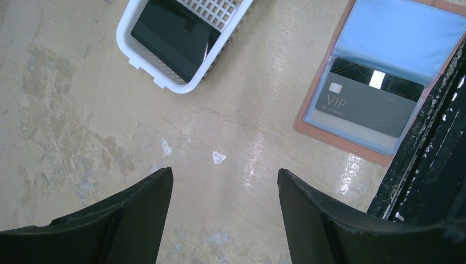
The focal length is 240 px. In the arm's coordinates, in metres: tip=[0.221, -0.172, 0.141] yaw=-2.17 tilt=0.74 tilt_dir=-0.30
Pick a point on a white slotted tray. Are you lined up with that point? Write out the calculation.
White slotted tray: at (222, 13)
Where the gripper would land if it went straight down: (258, 139)
Gap right in the image ≈ -0.040 m
Gap up in the image ≈ 0.139 m
Image right, in the arm's axes = (cos(yaw), sin(yaw)) = (cos(-2.17), sin(-2.17)) = (-0.564, -0.826)
Image up, in the arm's axes = (-sin(yaw), cos(yaw)) = (0.826, -0.564)
Move = gap right × image right + gap up × image up = -0.040 × (-0.564, -0.826) + 0.139 × (0.826, -0.564) = (0.137, -0.045) m
Target = tip + move = (0.221, -0.172) + (0.137, -0.045) = (0.358, -0.217) m
Length of the move = √(0.137² + (-0.045)²) = 0.144 m
Lined up (within 0.02 m)? 0.144 ≥ 0.02, so no
